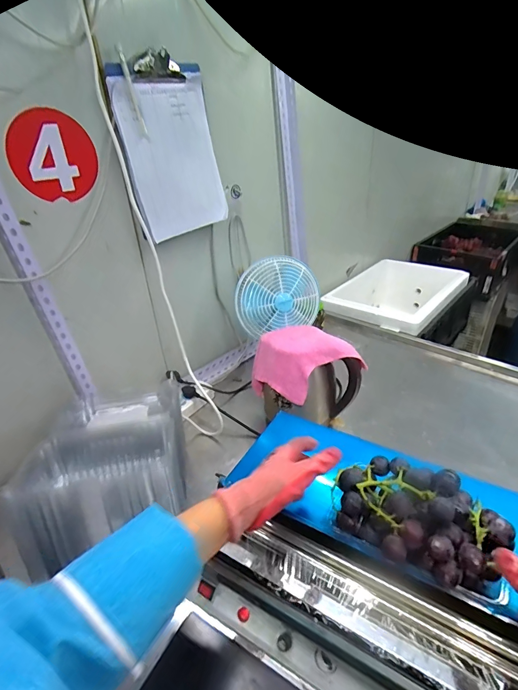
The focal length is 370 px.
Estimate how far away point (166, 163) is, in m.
0.726
